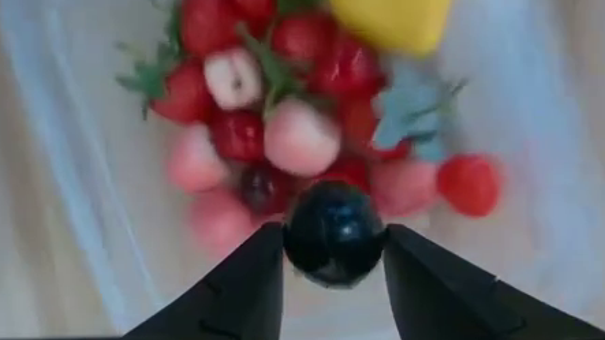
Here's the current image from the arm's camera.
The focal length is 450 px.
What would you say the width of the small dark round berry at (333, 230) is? 2.2 centimeters
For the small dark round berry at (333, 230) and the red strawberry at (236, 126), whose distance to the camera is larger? The red strawberry
